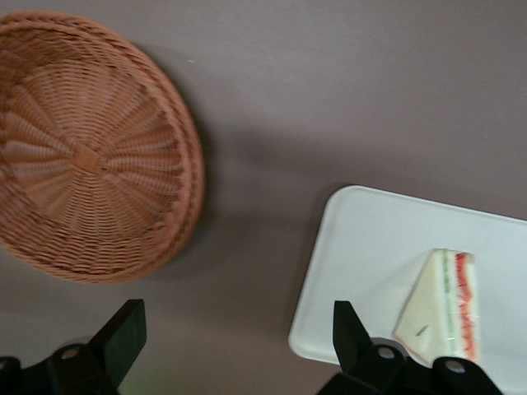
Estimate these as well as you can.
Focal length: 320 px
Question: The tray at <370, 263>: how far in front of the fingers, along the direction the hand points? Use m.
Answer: Still 0.236 m.

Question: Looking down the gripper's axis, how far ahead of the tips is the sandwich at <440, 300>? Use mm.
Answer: 189 mm along the approach axis.

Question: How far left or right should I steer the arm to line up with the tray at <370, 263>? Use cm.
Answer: Just about 14.8 cm right.

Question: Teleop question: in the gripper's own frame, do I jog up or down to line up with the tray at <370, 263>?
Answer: Move down.

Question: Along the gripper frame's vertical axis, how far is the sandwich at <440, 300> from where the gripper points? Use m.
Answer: Move the gripper 0.095 m down.

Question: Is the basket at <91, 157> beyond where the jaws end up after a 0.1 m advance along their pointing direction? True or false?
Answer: true

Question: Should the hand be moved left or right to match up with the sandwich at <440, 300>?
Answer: I'm going with right.

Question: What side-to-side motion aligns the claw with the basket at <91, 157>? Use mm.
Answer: Estimate: 192 mm left.

